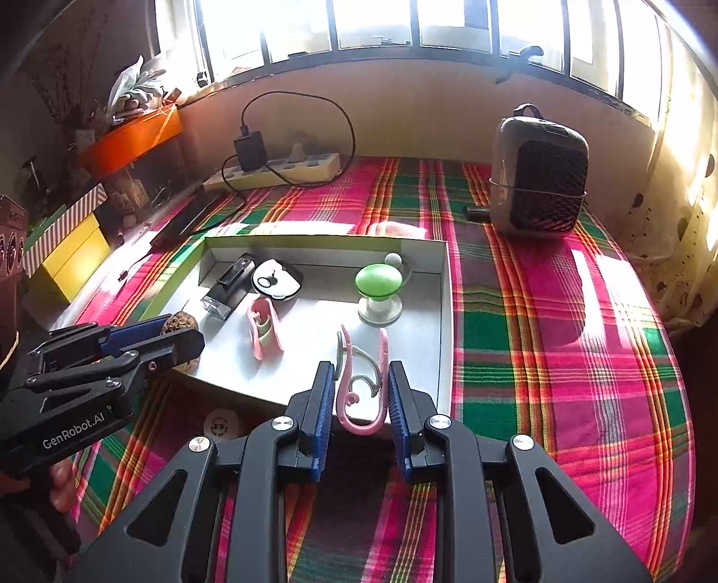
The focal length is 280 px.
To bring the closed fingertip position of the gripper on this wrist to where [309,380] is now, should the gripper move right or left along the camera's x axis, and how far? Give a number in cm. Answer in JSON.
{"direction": "left", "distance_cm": 3.3}

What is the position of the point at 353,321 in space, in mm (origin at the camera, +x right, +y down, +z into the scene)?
(-2, 15, 207)

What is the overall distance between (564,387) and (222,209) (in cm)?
48.5

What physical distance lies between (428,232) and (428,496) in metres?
0.243

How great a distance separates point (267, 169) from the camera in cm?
41.9

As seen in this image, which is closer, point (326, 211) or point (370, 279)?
point (370, 279)

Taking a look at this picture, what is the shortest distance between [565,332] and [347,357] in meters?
0.183

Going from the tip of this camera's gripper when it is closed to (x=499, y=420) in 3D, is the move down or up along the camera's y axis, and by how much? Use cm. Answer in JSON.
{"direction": "down", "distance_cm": 3.8}

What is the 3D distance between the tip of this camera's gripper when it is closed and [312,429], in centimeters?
5.5

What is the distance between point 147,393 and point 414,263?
256mm

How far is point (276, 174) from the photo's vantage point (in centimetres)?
40.5

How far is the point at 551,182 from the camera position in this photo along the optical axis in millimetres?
204

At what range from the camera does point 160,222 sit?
0.409m

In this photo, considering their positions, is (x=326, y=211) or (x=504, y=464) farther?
(x=326, y=211)

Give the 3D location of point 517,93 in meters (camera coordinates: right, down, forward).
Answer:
(0.273, -0.353, 0.310)

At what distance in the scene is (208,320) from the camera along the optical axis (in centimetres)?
22.2

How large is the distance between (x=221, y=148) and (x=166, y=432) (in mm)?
582

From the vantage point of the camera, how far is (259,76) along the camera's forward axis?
0.378 metres

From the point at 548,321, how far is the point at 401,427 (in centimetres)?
18.5

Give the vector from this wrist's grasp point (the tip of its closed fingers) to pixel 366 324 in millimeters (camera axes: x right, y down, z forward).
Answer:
(6, -19, 76)

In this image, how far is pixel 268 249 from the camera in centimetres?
25.2

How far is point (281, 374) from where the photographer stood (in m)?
0.182

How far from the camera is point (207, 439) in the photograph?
2.62 inches

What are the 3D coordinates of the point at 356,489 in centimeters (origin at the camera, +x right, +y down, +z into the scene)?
(0.0, 10.5, 12.8)

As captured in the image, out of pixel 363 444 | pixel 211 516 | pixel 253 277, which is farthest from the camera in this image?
pixel 253 277

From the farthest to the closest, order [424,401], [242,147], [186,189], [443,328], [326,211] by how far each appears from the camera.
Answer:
[186,189] → [242,147] → [326,211] → [443,328] → [424,401]

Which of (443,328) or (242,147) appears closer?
(443,328)
